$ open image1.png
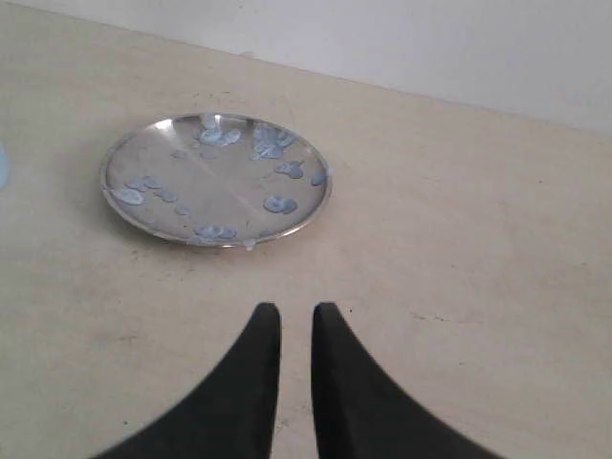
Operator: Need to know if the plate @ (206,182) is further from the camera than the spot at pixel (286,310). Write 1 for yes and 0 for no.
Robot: 1
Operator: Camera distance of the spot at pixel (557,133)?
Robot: 61.4 cm.
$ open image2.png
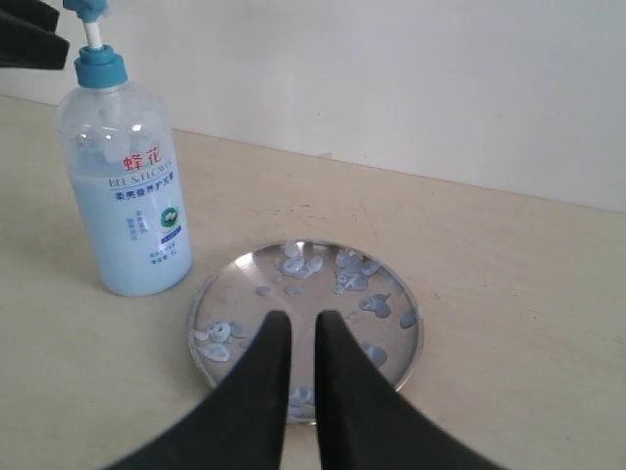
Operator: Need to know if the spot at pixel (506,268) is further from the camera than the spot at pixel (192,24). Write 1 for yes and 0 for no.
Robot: 0
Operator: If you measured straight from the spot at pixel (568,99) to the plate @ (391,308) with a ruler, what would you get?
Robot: Straight line: 30.6 cm.
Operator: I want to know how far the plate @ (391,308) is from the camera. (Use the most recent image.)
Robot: Its depth is about 45.4 cm.
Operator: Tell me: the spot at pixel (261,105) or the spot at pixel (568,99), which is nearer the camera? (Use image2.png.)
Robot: That would be the spot at pixel (568,99).
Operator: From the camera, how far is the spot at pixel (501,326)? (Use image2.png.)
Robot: About 44.4 cm.
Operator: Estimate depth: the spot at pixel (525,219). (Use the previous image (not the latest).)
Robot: Somewhere near 45.3 cm.
